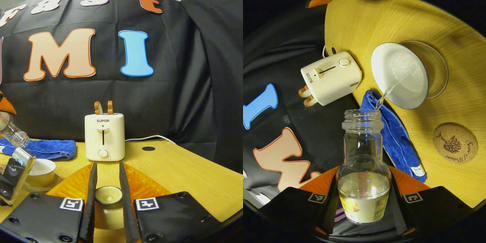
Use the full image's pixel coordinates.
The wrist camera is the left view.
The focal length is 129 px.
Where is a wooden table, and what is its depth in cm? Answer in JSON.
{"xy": [193, 173], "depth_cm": 24.6}
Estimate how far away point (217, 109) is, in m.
0.51
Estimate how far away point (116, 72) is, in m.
0.61
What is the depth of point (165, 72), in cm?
60.9
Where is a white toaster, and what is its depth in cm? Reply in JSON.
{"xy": [105, 137], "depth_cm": 38.7}
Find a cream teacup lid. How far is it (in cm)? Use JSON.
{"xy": [108, 196], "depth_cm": 9.2}
